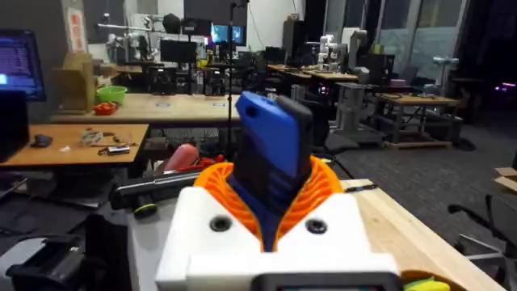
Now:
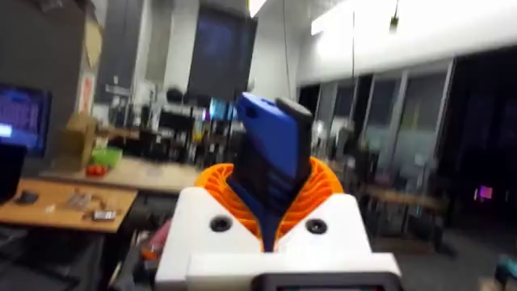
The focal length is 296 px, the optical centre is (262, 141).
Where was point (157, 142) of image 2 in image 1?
[161, 73]
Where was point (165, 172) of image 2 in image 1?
[174, 102]
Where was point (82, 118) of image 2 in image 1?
[78, 57]
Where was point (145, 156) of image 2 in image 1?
[152, 89]
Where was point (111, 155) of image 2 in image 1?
[117, 92]
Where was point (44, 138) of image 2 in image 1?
[41, 81]
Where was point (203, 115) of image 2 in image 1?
[205, 40]
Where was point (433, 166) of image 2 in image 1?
[453, 63]
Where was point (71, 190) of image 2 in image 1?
[82, 130]
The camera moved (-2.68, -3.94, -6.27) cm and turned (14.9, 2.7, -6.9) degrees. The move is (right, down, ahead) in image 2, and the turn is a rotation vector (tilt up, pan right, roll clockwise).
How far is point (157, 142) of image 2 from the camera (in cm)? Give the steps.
In image 1: (161, 73)
Lens distortion: small
Corrected for the turn = (161, 73) rotated by (-14.9, -2.7, 6.9) degrees = (153, 138)
Shift in x = 153 - 157 = -4 px, too small to triangulate
Estimated depth ~ 301.9 cm
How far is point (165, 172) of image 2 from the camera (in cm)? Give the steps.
In image 1: (174, 102)
Lens distortion: small
Corrected for the turn = (174, 102) rotated by (-14.9, -2.7, 6.9) degrees = (160, 168)
Shift in x = 160 - 165 = -5 px, too small to triangulate
Estimated depth ~ 263.6 cm
